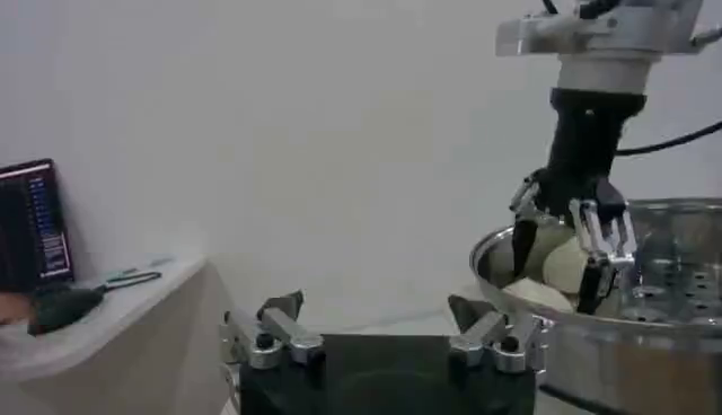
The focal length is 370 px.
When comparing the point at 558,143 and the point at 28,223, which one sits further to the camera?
the point at 28,223

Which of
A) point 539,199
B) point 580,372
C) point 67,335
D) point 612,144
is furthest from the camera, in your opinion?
point 67,335

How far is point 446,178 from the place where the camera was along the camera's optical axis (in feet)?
2.29

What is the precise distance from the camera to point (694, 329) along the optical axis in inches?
8.08

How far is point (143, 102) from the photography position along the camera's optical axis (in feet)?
2.36

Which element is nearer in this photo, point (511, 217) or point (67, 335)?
point (67, 335)

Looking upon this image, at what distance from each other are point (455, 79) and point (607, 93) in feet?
1.34

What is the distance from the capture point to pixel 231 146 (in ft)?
2.37

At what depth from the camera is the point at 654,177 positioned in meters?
0.66

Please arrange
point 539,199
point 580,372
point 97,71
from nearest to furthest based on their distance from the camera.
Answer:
1. point 580,372
2. point 539,199
3. point 97,71

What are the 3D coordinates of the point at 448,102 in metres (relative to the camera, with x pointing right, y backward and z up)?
(0.161, -0.668, 0.190)

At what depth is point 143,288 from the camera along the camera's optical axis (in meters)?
0.63

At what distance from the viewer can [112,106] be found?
0.73 metres

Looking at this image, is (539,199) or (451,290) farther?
(451,290)

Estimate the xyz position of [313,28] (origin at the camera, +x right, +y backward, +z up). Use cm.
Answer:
(-8.2, -66.3, 32.0)

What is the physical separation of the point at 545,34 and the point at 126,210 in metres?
0.81

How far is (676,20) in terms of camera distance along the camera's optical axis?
0.858 ft

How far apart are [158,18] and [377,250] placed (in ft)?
1.97

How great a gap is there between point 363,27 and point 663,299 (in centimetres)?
58.1

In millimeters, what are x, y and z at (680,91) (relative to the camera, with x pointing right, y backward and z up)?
(550, -632, 198)

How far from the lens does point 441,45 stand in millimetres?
650

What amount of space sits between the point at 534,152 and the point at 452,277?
279mm

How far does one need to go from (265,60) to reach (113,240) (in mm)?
500
